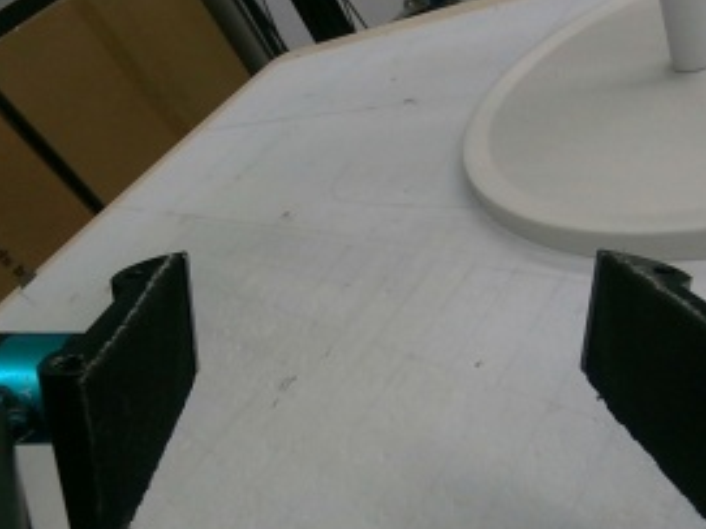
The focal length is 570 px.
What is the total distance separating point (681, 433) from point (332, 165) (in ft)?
1.045

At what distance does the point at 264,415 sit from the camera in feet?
0.756

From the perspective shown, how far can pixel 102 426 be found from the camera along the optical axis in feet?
0.221

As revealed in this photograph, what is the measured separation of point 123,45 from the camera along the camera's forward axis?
1802 millimetres

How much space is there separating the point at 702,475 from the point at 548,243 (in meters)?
0.150

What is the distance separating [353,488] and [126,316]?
128mm

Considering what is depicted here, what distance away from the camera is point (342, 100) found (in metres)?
0.461

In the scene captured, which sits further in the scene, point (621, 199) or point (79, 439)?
point (621, 199)

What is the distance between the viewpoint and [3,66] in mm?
1647

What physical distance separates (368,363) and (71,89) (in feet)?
6.078

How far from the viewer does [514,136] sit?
26.7 cm

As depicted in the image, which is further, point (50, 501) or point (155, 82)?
point (155, 82)

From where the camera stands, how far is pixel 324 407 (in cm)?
21.6

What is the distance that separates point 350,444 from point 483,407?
4.8 cm

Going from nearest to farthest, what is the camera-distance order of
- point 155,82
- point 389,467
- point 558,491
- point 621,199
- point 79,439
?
point 79,439 → point 558,491 → point 389,467 → point 621,199 → point 155,82

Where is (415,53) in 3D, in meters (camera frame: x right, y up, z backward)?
(0.050, 0.169, -0.456)

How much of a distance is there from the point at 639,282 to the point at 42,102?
196.3 centimetres

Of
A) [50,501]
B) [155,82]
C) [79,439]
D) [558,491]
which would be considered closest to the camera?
[79,439]

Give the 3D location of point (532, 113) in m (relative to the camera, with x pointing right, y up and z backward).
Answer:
(0.086, 0.073, -0.275)

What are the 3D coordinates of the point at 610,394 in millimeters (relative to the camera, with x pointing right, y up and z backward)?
(43, -22, -96)

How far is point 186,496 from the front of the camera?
21.8cm

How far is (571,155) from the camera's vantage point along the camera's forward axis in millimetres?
236
